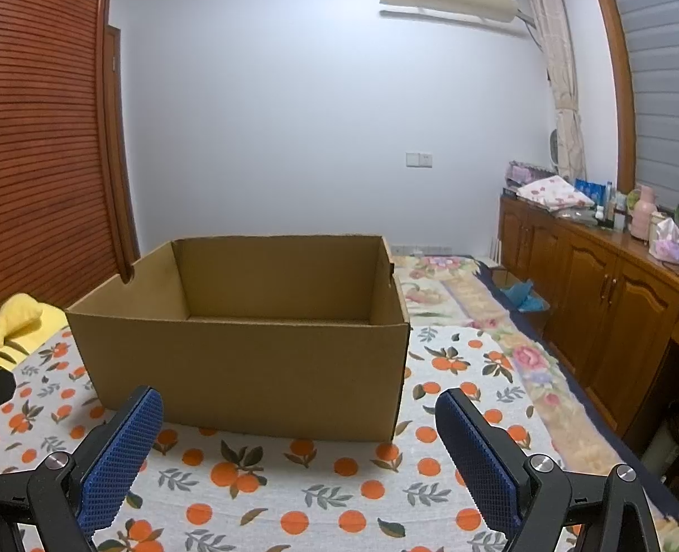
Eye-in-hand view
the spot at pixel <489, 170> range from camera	2.1 m
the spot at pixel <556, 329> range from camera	1.5 m
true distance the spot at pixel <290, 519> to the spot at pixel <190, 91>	2.3 m
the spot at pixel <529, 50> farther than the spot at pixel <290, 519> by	1.5 m
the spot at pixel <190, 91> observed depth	1.8 m
